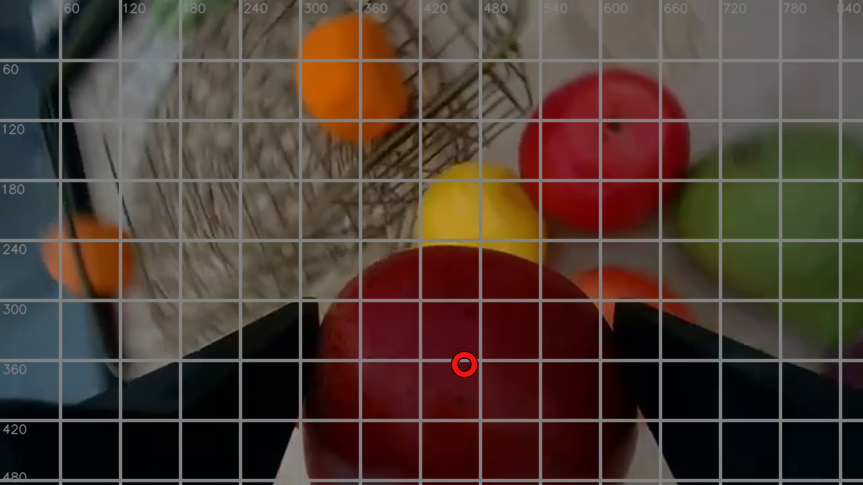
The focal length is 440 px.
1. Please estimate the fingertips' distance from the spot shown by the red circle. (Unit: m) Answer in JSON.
{"result_m": 0.02}
